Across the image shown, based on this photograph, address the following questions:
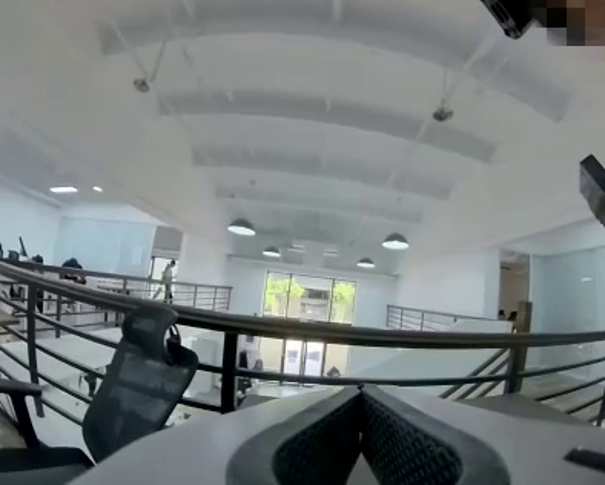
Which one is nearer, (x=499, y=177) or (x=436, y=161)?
(x=499, y=177)

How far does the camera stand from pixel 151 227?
5966 millimetres

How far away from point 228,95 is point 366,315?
21.741 ft

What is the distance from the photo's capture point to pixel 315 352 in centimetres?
834.0

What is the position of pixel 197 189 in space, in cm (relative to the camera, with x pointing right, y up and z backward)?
(-250.2, 126.4, -555.6)

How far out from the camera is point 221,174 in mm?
5694

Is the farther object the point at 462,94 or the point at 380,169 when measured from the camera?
the point at 380,169

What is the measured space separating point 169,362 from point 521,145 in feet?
14.690

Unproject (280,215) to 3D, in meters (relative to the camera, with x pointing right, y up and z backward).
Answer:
(-0.674, 0.806, -7.162)

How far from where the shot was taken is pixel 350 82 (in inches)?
109.13

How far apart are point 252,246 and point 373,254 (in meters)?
3.965

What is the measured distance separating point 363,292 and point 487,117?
5829mm

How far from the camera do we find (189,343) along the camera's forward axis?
23.453 feet

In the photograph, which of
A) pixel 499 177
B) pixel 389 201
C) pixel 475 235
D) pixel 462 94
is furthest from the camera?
pixel 389 201

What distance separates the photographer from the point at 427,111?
2.816 meters

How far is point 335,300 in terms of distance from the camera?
716.1cm

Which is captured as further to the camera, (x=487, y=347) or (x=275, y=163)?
(x=275, y=163)

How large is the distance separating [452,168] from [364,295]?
15.365 ft

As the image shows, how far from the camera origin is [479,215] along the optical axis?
131.61 inches

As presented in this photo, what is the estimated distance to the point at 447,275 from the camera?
4.377m

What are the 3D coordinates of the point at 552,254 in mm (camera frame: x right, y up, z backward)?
(4848, -68, -2949)

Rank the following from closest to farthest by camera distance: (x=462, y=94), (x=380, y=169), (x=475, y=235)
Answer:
(x=462, y=94), (x=475, y=235), (x=380, y=169)

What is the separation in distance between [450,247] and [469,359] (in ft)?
8.878
